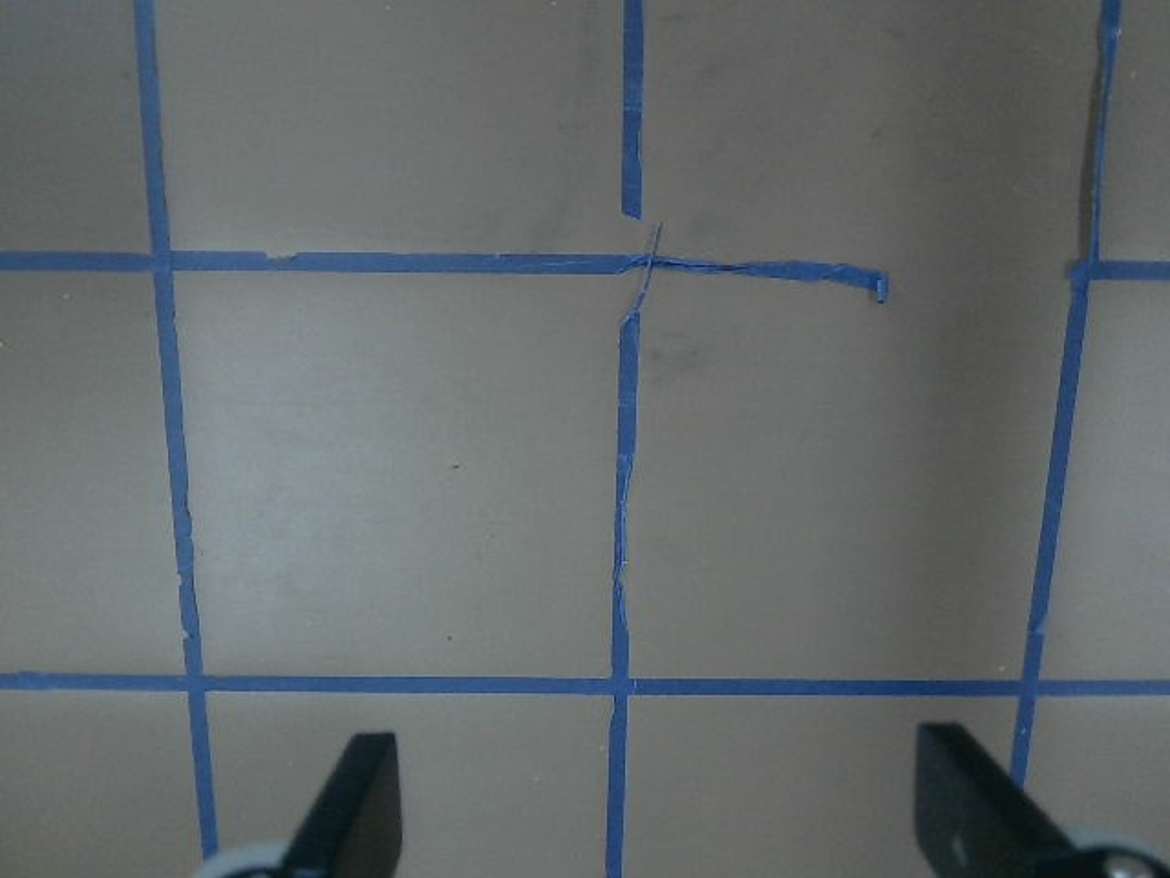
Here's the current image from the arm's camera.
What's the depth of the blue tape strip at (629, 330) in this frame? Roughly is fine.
About 45 centimeters
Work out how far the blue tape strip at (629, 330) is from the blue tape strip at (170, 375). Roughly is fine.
About 25 centimeters
